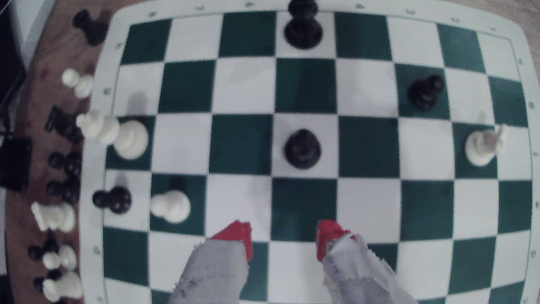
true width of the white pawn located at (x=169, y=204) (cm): 1.9
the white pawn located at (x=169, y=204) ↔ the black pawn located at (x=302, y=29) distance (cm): 12.6
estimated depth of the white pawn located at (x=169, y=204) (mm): 173
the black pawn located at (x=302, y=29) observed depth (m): 0.195
